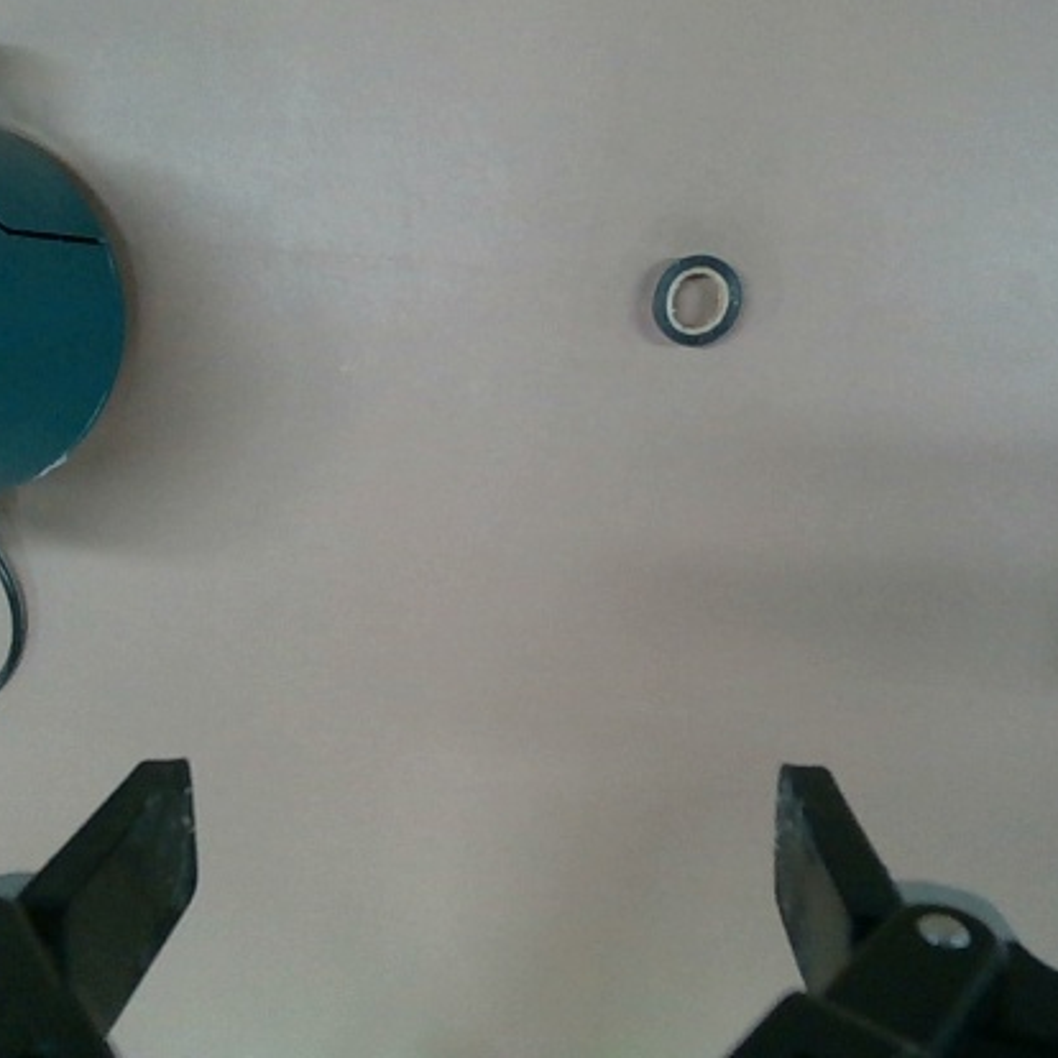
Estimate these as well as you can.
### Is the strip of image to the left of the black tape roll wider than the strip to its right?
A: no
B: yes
B

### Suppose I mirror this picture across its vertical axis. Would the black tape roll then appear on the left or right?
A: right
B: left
B

